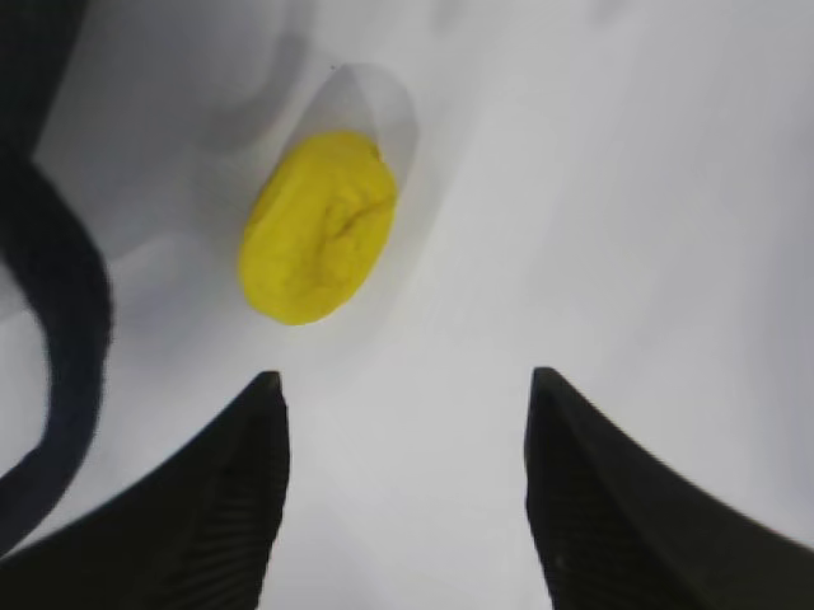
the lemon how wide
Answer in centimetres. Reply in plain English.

Roughly 5 centimeters.

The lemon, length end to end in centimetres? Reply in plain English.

It comes to about 8 centimeters.

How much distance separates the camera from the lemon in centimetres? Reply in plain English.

Roughly 22 centimeters.

